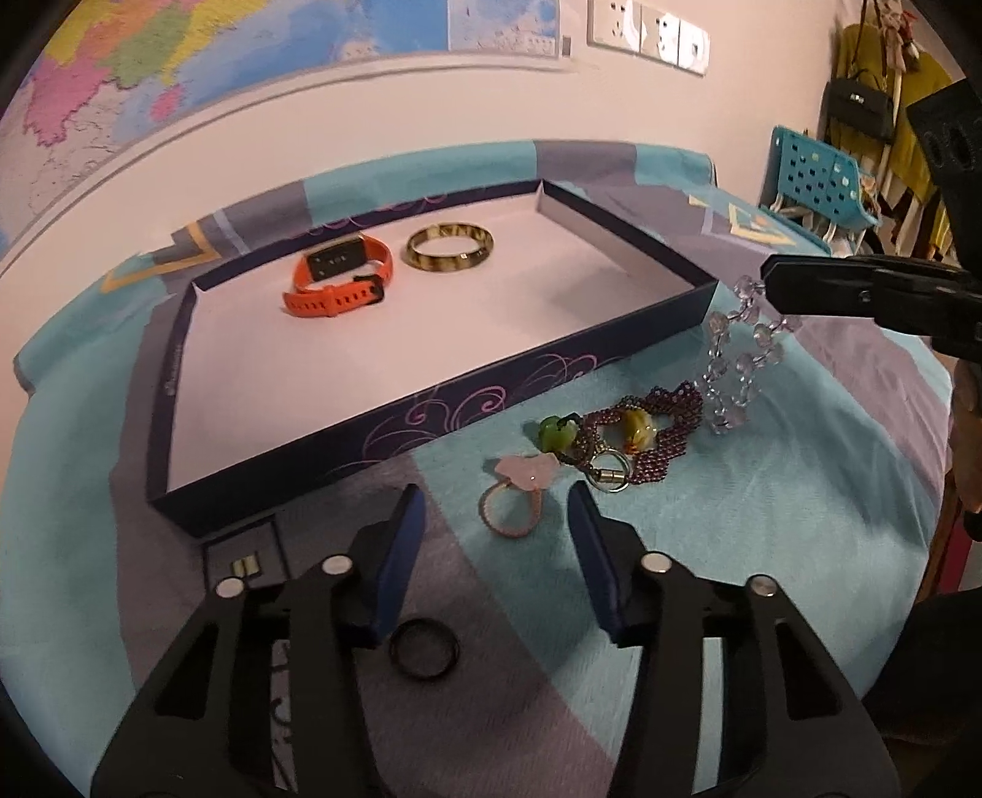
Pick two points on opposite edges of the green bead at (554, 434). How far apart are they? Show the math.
Actual size ≈ 1.5 cm
Edges: (538, 434), (576, 434)
Apparent size = 576 − 538 = 38 px
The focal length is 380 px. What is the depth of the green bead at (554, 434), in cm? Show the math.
Distance from the camera = focal length × actual size / apparent size = 380 × 1.5 / 38 = 15.0 cm
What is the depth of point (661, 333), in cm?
18.7
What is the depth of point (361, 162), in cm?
30.4
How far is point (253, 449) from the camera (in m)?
0.143
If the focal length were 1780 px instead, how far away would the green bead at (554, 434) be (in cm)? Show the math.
Distance from the camera = focal length × actual size / apparent size = 1780 × 1.5 / 38 = 70.3 cm
